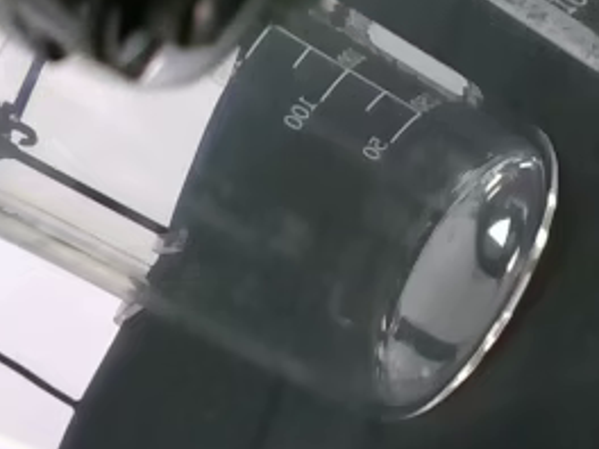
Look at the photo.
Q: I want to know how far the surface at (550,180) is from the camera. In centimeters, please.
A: 24.3
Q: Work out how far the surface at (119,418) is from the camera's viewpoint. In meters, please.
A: 0.474
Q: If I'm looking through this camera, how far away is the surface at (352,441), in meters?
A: 0.271
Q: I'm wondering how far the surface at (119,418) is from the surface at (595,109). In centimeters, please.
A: 27.1
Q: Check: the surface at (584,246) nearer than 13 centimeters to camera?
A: No
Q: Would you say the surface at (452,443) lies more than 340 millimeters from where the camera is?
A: No
